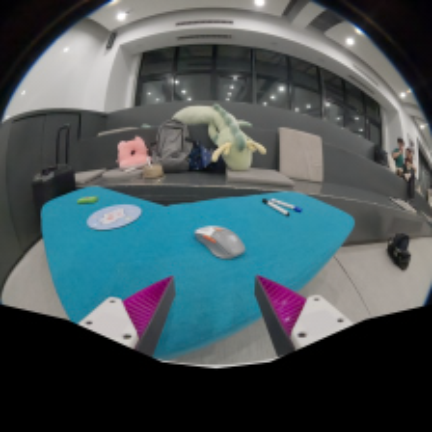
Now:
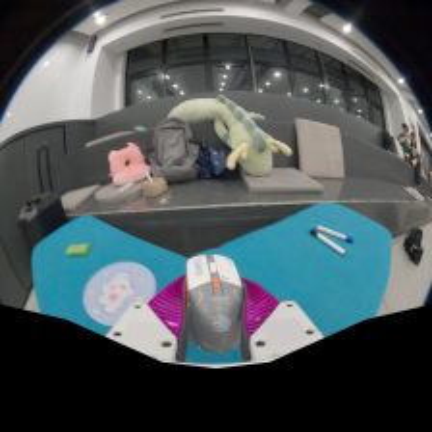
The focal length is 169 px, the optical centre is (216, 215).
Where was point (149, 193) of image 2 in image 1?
[147, 175]
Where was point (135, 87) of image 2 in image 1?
[146, 89]
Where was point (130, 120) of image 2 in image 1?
[138, 118]
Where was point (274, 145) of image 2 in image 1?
[253, 146]
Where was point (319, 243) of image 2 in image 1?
[267, 207]
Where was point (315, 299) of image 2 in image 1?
[248, 230]
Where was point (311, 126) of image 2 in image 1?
[293, 134]
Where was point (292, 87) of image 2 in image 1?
[289, 102]
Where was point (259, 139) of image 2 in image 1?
[239, 140]
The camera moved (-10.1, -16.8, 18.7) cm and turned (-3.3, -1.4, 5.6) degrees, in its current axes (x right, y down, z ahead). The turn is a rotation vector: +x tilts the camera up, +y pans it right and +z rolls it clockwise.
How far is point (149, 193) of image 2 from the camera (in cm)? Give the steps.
Match in image 1: (147, 175)
Lens distortion: too large to triangulate
Depth ≈ 88.1 cm
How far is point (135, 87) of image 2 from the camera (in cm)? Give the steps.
Match in image 1: (146, 89)
Lens distortion: too large to triangulate
Depth ≈ 193.5 cm
